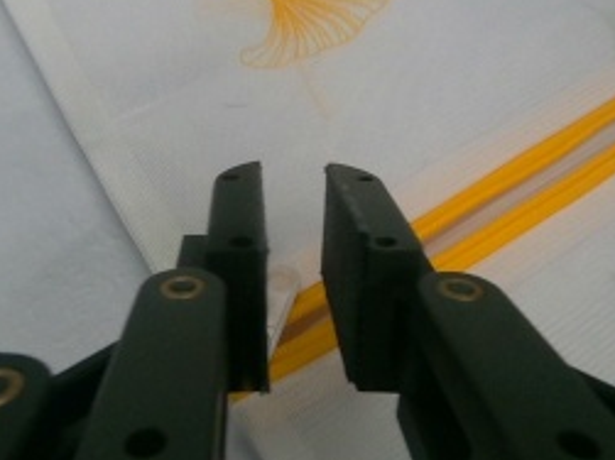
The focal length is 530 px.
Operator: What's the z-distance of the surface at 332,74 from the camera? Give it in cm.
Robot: 14.8 centimetres
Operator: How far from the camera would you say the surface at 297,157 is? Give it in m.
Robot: 0.138 metres
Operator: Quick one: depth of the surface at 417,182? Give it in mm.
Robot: 138 millimetres
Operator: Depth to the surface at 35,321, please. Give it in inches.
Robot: 4.6 inches
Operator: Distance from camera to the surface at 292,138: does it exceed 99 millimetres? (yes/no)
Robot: yes
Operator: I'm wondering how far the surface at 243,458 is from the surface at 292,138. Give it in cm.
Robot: 7.8 centimetres
